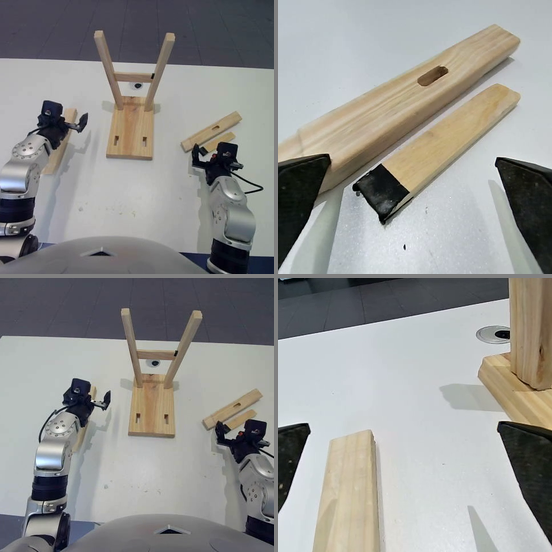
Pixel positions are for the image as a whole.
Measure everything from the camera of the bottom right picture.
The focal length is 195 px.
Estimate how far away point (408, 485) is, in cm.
16.0
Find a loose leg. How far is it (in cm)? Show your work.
Position in the image: (347, 507)
Edge pixels: (320, 500), (381, 500)
Size in the image = 381 − 320 = 61 px
Physical size ≈ 4.4 cm
Distance = focal length × physical size / size in the image = 195 × 4.4 / 61 = 14.1 cm
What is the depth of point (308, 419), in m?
0.23
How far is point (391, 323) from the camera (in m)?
0.41
